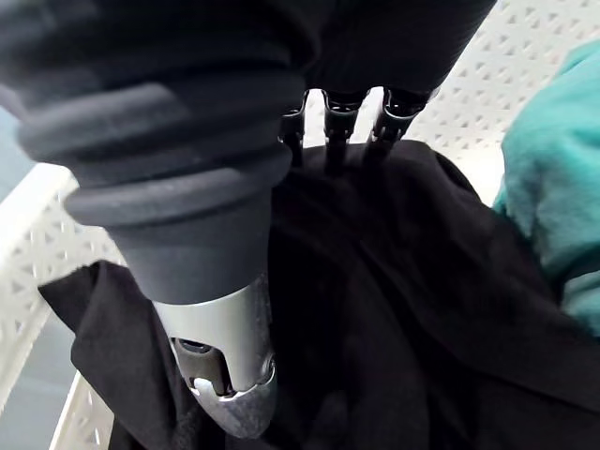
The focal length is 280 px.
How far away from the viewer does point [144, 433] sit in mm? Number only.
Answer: 101
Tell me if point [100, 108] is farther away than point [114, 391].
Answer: nope
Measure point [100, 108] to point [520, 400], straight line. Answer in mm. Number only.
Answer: 143
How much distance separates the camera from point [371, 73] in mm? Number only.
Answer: 77
